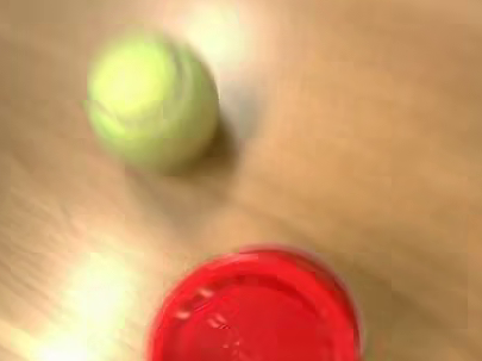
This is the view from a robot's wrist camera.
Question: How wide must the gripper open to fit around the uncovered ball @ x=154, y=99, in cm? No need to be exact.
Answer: 6 cm

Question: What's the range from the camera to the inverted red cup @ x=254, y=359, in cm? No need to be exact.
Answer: 13 cm

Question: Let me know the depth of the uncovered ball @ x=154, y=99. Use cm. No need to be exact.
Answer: 20 cm

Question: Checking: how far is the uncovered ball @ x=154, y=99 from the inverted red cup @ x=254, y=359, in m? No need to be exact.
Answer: 0.12 m

